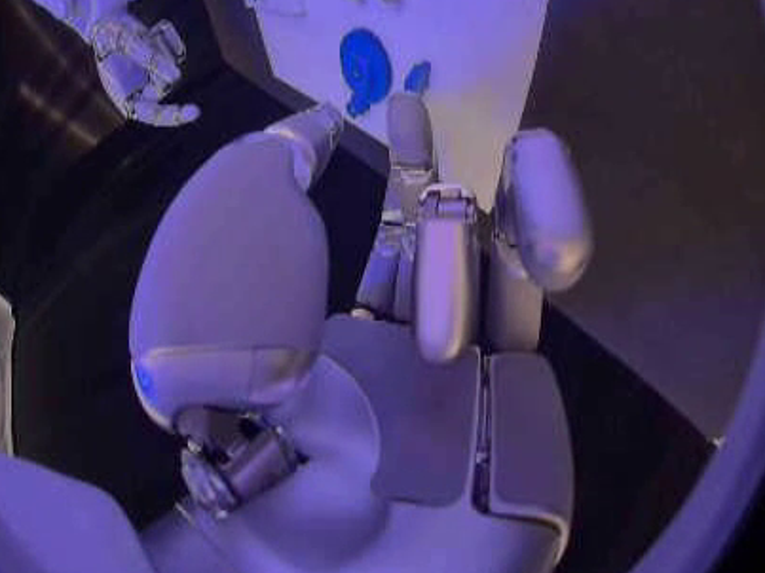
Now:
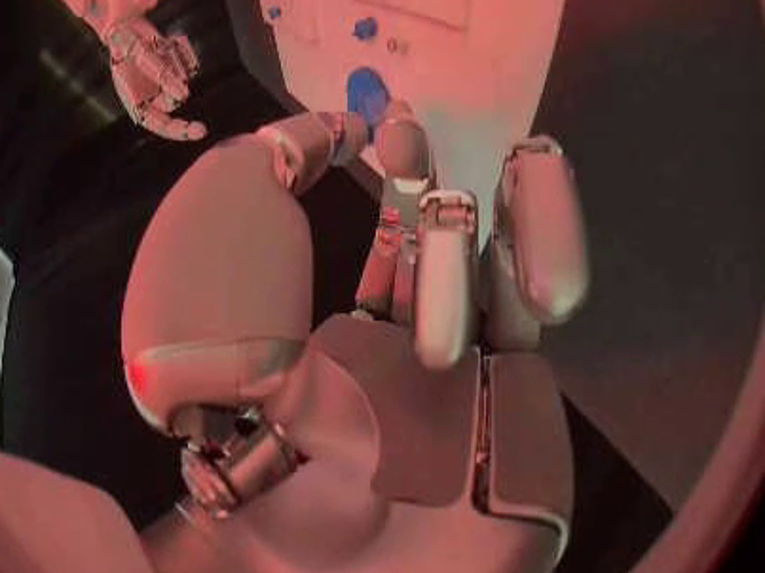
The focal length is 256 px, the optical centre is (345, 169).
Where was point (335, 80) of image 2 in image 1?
[326, 49]
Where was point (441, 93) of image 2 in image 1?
[441, 37]
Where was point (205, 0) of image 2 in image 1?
[181, 6]
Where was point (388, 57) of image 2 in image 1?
[383, 11]
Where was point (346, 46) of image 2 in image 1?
[337, 9]
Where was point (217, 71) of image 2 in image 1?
[200, 75]
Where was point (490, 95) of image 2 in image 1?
[493, 28]
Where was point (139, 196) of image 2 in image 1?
[133, 213]
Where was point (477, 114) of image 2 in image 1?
[480, 50]
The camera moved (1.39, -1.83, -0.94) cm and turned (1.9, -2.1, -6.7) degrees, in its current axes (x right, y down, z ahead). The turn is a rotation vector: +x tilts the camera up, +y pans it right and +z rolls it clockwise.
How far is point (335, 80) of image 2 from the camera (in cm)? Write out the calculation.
Match in image 1: (326, 49)
Lens distortion: too large to triangulate
Depth: about 30.3 cm
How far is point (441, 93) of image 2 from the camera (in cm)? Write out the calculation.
Match in image 1: (441, 37)
Lens distortion: too large to triangulate
Depth: about 18.1 cm
